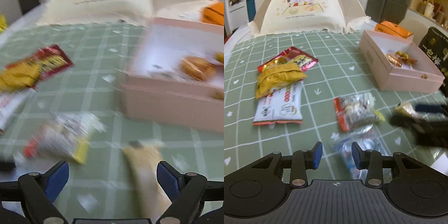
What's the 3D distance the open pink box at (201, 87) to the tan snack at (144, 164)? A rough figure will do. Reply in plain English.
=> That's roughly 10cm.
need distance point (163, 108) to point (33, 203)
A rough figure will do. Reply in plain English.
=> My estimate is 18cm.
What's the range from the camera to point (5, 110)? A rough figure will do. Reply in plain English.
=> 27cm.
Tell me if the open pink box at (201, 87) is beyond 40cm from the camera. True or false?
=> false
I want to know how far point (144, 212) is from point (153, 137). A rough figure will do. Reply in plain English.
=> Around 9cm, point to point.
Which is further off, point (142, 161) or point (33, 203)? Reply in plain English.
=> Looks like point (142, 161).
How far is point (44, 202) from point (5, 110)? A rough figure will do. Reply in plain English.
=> It's about 25cm.
